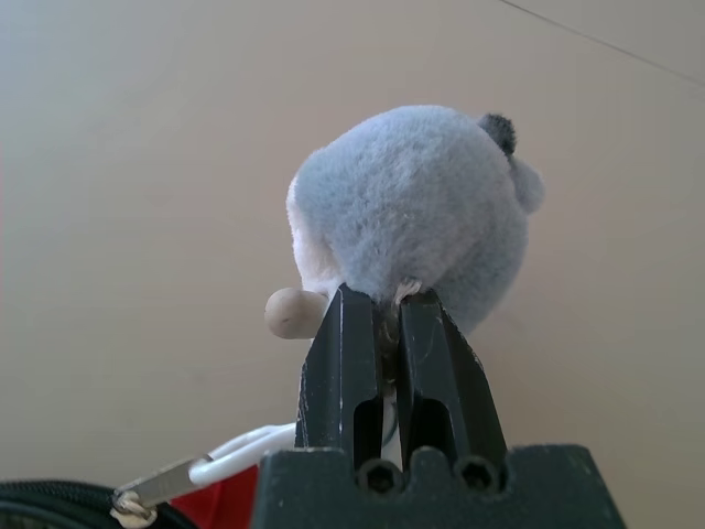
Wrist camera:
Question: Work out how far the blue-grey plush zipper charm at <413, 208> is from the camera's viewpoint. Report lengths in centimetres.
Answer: Around 10.5 centimetres.

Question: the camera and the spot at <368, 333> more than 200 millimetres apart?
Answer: No

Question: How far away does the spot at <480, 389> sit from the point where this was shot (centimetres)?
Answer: Roughly 8.1 centimetres from the viewpoint.

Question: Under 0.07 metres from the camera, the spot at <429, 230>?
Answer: No

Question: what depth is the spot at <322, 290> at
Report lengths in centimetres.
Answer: Close to 12.1 centimetres.

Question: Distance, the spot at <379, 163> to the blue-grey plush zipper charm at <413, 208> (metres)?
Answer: My estimate is 0.015 metres.

